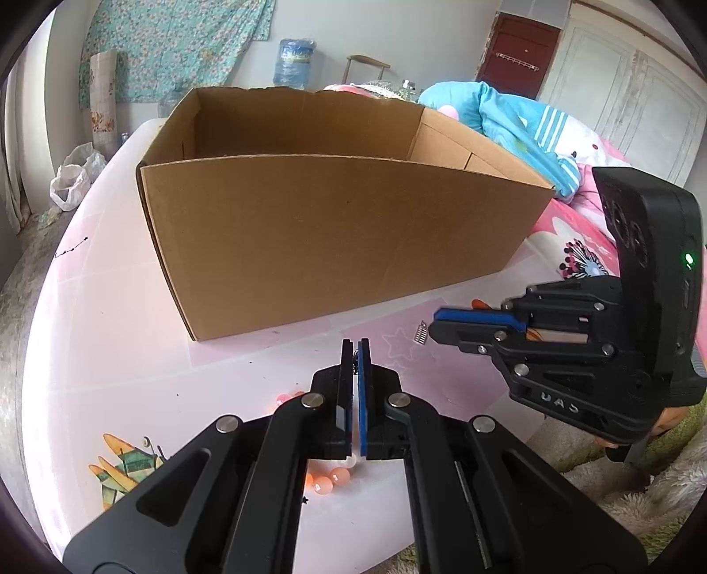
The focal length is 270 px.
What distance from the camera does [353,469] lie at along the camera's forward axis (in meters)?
0.127

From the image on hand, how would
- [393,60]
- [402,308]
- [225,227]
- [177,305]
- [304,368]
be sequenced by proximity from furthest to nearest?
[393,60]
[402,308]
[304,368]
[177,305]
[225,227]

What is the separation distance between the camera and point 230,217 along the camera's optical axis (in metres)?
0.100

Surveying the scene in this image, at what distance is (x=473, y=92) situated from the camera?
52.3 cm

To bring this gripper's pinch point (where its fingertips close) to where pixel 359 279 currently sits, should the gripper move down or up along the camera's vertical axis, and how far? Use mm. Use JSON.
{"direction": "up", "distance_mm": 38}

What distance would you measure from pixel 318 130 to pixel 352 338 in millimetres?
254

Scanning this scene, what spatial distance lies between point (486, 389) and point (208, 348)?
0.198 m

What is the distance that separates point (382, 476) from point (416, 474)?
97 millimetres

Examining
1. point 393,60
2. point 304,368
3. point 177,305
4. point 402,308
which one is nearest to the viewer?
point 177,305

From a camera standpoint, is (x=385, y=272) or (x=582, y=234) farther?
(x=582, y=234)

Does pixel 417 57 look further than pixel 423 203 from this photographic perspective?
Yes

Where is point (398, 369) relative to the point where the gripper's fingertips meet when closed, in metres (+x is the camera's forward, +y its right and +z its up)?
(0.047, 0.029, -0.023)

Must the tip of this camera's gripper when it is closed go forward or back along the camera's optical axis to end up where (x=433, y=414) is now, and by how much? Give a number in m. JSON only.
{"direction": "back", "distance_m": 0.056}

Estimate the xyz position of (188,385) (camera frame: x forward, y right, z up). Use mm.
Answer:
(135, -102, -61)

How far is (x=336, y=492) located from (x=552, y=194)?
0.292 m

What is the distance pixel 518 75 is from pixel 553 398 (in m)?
3.170

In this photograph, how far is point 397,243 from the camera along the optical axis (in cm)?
15.8

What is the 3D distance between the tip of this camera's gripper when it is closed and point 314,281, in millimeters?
50

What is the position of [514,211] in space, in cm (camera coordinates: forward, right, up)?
(19.0, 12.7, 5.9)

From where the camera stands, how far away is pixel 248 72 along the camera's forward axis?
1.415 metres

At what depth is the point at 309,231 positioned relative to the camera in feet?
0.407

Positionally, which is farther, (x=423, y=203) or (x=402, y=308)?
(x=402, y=308)

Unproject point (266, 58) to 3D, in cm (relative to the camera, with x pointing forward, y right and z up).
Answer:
(138.4, -64.6, 162.6)

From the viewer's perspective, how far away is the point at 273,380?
6.02 inches

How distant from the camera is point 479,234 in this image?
19.4 centimetres

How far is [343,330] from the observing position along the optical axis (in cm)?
18.9

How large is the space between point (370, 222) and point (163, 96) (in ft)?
7.044
